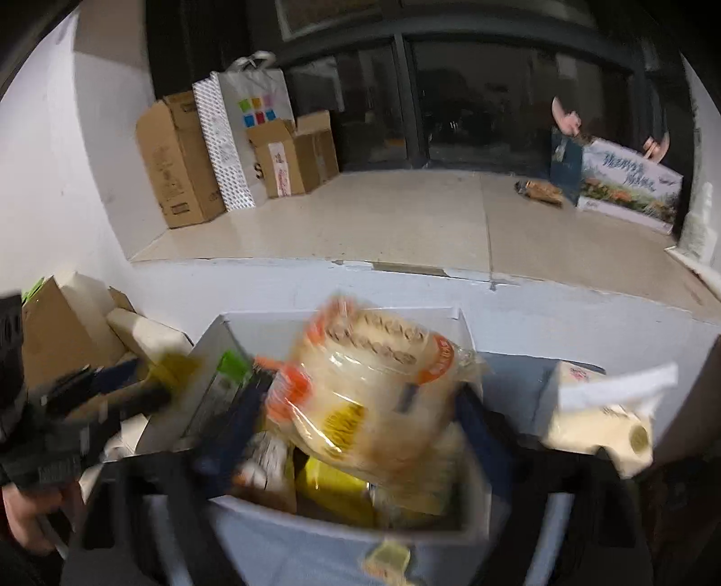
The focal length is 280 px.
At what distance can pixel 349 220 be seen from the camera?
1.492ft

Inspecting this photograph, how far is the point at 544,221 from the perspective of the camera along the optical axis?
366 mm

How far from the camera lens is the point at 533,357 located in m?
0.32

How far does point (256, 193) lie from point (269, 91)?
1.124ft

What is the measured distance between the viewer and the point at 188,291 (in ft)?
1.80

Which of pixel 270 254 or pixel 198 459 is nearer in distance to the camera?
pixel 198 459

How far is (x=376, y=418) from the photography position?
92 millimetres

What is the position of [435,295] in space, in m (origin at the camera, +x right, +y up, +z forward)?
(0.096, 0.019, 0.321)

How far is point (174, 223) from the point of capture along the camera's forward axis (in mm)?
704

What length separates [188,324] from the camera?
0.67 m

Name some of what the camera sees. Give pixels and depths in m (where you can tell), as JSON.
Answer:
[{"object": "tissue pack", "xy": [599, 414]}, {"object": "box", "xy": [252, 331], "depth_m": 0.325}]

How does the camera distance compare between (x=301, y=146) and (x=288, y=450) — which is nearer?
(x=288, y=450)

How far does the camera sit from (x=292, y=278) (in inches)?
15.49

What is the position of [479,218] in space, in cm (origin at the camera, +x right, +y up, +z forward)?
(19.8, 14.8, 39.3)

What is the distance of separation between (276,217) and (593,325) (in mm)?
592

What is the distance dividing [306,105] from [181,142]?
42.1 cm

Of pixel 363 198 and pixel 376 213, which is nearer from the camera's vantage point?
pixel 376 213

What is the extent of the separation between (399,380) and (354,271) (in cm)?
25.7
